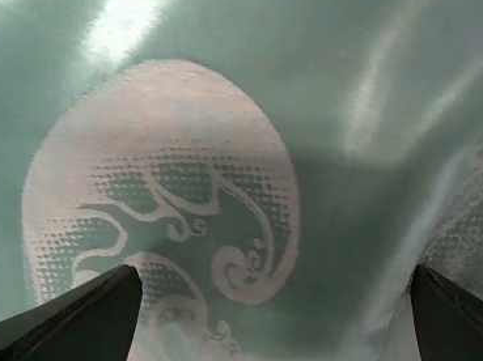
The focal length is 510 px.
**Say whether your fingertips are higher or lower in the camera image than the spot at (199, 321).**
In the camera image, the fingertips appear higher than the spot at (199, 321).

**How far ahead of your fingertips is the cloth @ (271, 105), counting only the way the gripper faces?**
1.9 cm along the approach axis.

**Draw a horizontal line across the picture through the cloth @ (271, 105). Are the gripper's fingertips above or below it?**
The gripper's fingertips appear below the cloth @ (271, 105) in the picture.

